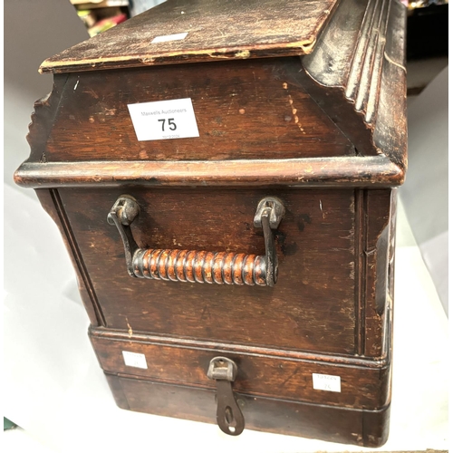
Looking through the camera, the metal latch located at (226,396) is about 53.9 centimeters away.
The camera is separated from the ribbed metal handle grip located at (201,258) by 46.5 centimeters.
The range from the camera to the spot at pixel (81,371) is 66.2 centimeters.
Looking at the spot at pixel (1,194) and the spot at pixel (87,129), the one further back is the spot at pixel (1,194).
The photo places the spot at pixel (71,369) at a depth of 65.6 centimeters.
